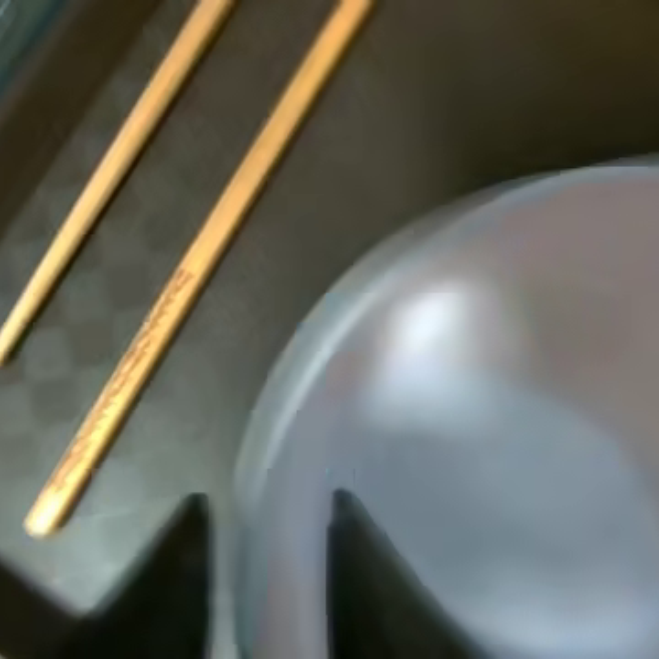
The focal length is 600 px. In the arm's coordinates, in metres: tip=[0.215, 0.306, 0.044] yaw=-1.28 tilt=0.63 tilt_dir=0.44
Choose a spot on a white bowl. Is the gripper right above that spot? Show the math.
White bowl: pixel (542, 403)
Spot straight below the gripper: (271, 529)
Gap right in the image ≈ 0.053 m
Gap up in the image ≈ 0.024 m
Image right, in the arm's axes = (cos(yaw), sin(yaw)) = (cos(-1.28), sin(-1.28)) = (0.287, -0.958)
Image up, in the arm's axes = (-sin(yaw), cos(yaw)) = (0.958, 0.287)
Move = gap right × image right + gap up × image up = 0.053 × (0.287, -0.958) + 0.024 × (0.958, 0.287) = (0.038, -0.044) m
Goal = tip + move = (0.215, 0.306) + (0.038, -0.044) = (0.253, 0.262) m
Distance to move = √(0.038² + (-0.044)²) = 0.058 m
Lined up (within 0.02 m)? 0.058 ≥ 0.02, so no
